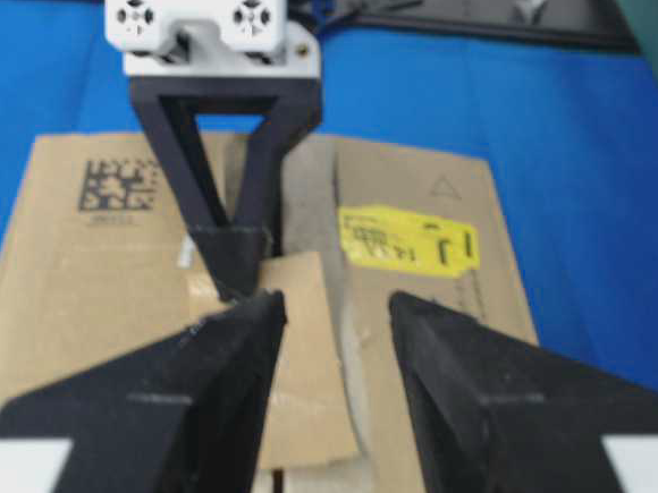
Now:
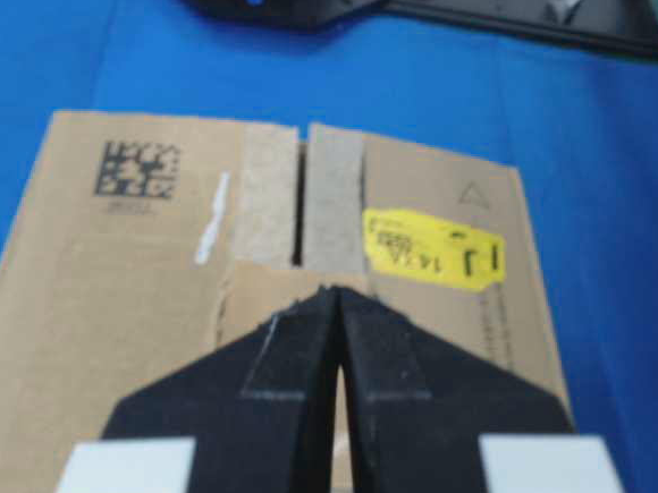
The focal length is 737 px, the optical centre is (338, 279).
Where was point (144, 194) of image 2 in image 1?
[126, 207]
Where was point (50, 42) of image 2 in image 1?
[32, 75]
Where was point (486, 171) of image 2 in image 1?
[455, 165]
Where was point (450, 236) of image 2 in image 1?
[424, 228]
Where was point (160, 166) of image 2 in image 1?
[140, 179]
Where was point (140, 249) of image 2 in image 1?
[125, 259]
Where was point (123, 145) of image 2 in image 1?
[103, 163]
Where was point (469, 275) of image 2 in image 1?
[443, 263]
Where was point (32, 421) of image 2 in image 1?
hidden
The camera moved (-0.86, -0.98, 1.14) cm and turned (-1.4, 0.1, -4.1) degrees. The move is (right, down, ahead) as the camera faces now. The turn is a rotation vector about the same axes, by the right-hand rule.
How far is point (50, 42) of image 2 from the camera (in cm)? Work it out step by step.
In image 1: (32, 75)
Lens distortion: small
With the camera's turn undone = (32, 75) rotated by (1.4, -0.1, 4.1) degrees = (44, 34)
Shift in y = 34 - 42 = -8 px, too small to triangulate
Depth ≈ 50.9 cm
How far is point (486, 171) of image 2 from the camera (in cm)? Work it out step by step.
In image 1: (455, 165)
Lens distortion: small
With the camera's turn undone = (455, 165) rotated by (1.4, -0.1, 4.1) degrees = (463, 155)
Shift in x = 463 - 486 = -23 px
Pixels from centre = 463 - 338 = 125 px
Depth = (focal length · move right - pixels from centre · move ahead) / shift = (737 · (-0.86) - 125 · 1.14) / (-23) = (-633.82 - 142.5) / (-23) = -776.32 / (-23) = 33.8 cm
